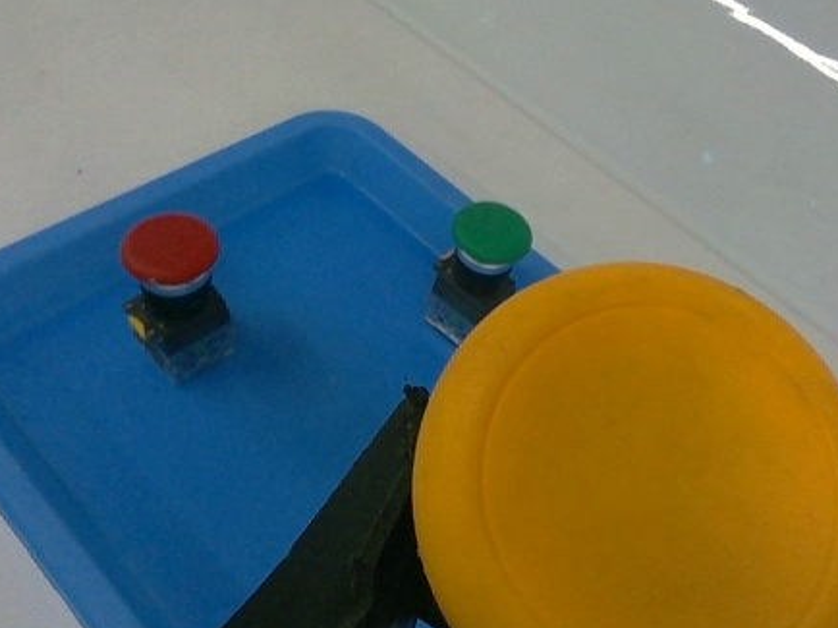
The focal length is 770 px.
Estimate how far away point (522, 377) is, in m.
0.07
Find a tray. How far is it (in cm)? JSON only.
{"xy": [157, 493], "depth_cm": 31.7}
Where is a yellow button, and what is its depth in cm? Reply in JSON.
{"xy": [645, 491], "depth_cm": 6.6}
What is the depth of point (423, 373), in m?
0.38
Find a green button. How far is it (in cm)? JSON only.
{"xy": [491, 232], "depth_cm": 35.6}
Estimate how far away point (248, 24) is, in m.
0.56
